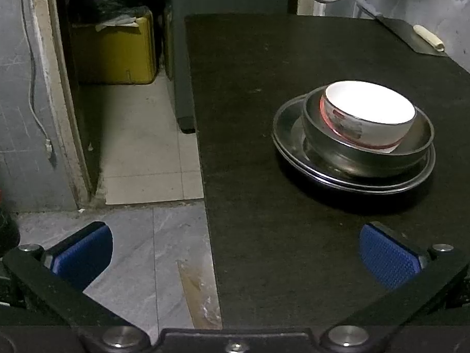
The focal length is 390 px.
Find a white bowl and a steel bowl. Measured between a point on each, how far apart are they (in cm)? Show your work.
White bowl: pixel (367, 113), depth ≈ 31.8 cm
Steel bowl: pixel (355, 160), depth ≈ 31.5 cm
Offset in the image plane ≈ 4.1 cm
Depth offset = 31.8 - 31.5 = 0.3 cm
Total distance = √(offset in the image plane² + depth offset²) = √(4.1² + 0.3²) = 4.1 cm
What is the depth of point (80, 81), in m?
1.904
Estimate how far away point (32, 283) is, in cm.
7.3
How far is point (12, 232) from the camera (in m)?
1.100
